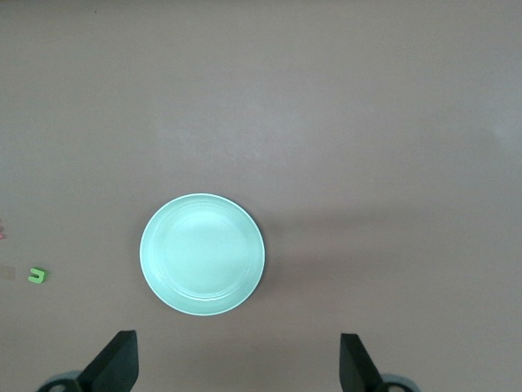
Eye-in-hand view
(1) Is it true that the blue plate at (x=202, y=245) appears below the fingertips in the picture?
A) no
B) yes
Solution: A
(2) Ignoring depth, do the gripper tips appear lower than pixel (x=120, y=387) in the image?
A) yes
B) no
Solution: B
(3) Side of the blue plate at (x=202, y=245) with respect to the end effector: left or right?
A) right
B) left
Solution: B
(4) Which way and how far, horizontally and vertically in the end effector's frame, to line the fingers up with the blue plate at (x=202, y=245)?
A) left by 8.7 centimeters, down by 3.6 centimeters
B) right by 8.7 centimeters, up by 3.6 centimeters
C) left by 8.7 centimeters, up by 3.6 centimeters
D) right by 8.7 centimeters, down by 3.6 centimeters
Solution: A
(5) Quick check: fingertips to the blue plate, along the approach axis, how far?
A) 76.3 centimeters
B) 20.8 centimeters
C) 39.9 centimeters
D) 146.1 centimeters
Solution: C
